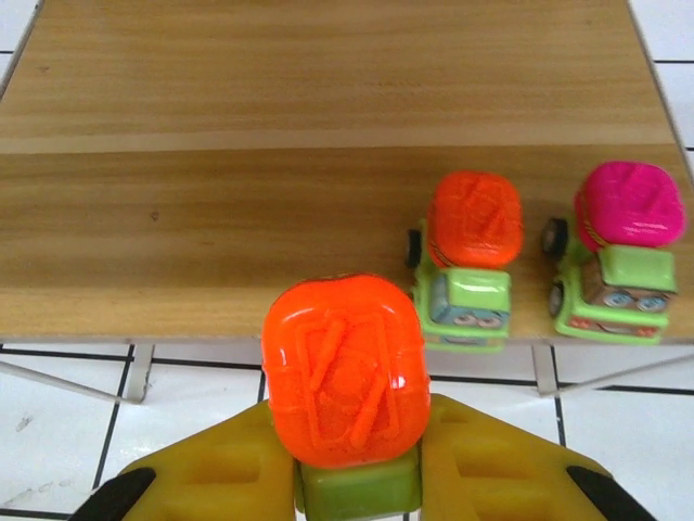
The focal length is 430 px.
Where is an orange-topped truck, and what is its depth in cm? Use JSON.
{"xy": [468, 238], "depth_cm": 11.8}
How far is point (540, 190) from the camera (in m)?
0.16
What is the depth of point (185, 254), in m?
0.16
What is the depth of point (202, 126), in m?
0.18
